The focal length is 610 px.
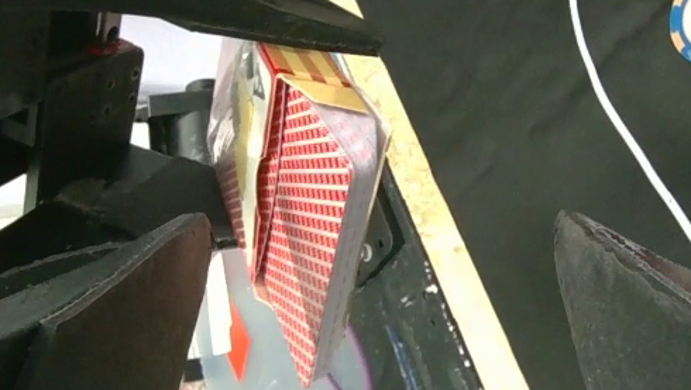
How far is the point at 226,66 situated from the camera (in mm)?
204

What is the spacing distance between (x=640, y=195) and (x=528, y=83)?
0.294 ft

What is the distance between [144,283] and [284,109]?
58 mm

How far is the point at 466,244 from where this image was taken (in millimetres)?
374

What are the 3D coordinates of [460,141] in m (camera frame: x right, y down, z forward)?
(0.072, -0.033, 0.376)

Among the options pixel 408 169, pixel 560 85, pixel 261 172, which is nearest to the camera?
pixel 261 172

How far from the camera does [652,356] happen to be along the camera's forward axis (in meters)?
0.094

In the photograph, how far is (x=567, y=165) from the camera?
0.303 m

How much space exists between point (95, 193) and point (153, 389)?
9.6 cm

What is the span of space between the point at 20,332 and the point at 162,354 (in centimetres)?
4.7

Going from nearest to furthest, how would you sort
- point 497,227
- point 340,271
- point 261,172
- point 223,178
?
point 340,271 → point 261,172 → point 223,178 → point 497,227

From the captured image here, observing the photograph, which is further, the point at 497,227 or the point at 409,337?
the point at 409,337

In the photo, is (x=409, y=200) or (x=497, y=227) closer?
(x=497, y=227)

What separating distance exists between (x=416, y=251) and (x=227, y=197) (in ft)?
0.764

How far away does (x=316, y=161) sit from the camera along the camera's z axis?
138mm

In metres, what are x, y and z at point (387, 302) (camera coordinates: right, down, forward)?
(0.030, 0.076, 0.446)

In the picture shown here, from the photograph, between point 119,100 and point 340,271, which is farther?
point 119,100

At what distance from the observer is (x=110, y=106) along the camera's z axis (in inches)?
8.08

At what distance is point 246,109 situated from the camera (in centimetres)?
17.7

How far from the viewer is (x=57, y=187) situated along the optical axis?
195 millimetres

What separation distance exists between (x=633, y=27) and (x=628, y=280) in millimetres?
204

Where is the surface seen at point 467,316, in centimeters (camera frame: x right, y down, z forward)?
(7.4, 7.3, 37.4)

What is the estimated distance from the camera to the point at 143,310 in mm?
113
